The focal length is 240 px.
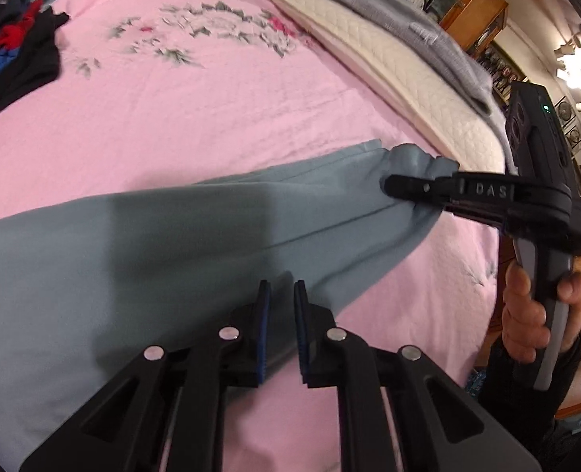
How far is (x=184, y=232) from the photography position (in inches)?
5.17

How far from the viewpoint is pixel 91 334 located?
9.1cm

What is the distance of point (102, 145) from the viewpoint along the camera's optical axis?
13.5 cm

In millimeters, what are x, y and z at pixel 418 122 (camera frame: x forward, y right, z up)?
(347, 223, 192)

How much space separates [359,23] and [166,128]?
1.374ft

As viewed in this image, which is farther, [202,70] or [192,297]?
[202,70]

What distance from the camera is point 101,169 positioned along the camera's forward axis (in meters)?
0.13

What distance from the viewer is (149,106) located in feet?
0.54

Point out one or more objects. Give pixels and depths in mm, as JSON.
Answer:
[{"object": "flat pants", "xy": [160, 234], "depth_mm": 125}]

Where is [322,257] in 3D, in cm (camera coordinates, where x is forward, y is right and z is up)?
(16.6, 2.2, -1.4)

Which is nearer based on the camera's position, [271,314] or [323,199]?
[271,314]

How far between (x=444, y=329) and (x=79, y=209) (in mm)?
301

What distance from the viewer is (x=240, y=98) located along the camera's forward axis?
0.21 meters

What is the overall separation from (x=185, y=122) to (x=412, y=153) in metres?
0.18

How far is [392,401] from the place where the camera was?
6.1cm

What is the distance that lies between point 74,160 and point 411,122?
472mm

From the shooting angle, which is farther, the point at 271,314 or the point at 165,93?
the point at 165,93

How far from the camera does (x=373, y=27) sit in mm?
315
